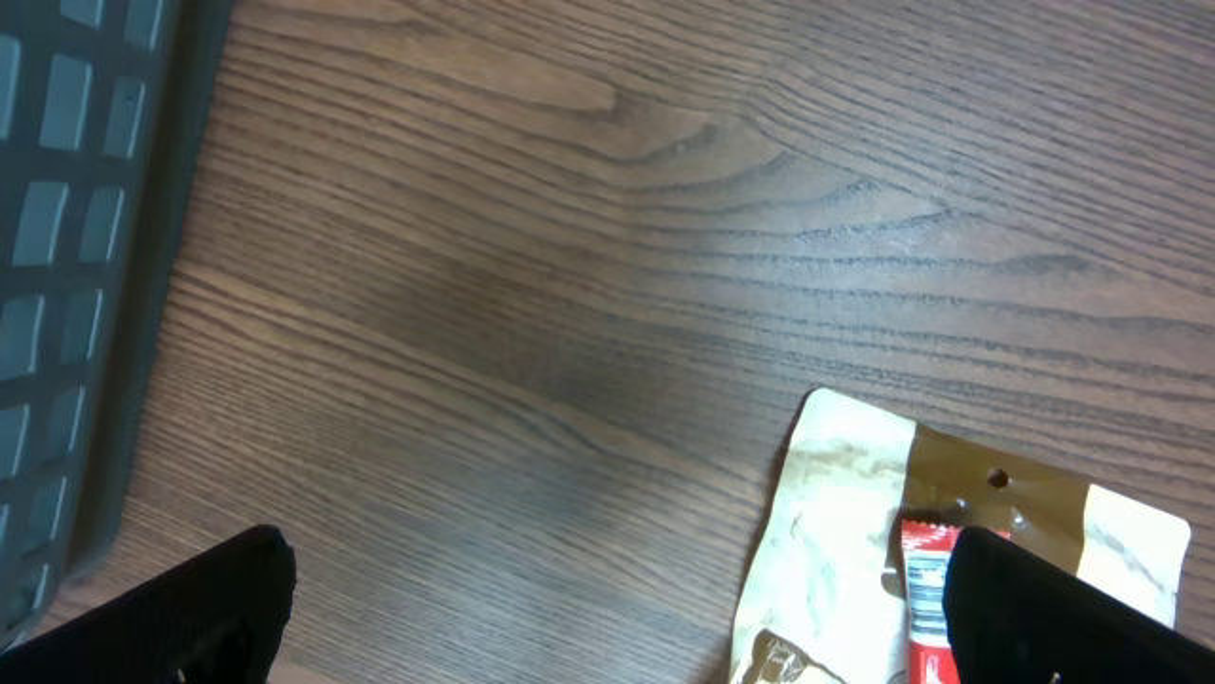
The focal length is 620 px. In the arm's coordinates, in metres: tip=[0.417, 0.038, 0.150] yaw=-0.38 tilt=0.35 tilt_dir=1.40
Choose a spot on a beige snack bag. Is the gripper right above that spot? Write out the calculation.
Beige snack bag: pixel (876, 472)
Going straight down, the gripper lands at: (639, 384)
Gap right in the image ≈ 0.094 m
Gap up in the image ≈ -0.033 m
Image right, in the arm's axes = (cos(yaw), sin(yaw)) = (cos(-0.38), sin(-0.38)) = (0.929, -0.371)
Image up, in the arm's axes = (-sin(yaw), cos(yaw)) = (0.371, 0.929)
Move = gap right × image right + gap up × image up = 0.094 × (0.929, -0.371) + (-0.033) × (0.371, 0.929) = (0.075, -0.066) m
New position = tip + move = (0.417, 0.038) + (0.075, -0.066) = (0.492, -0.028) m
Length of the move = √(0.075² + (-0.066)²) = 0.100 m
Lined up (within 0.02 m)? 0.100 ≥ 0.02, so no
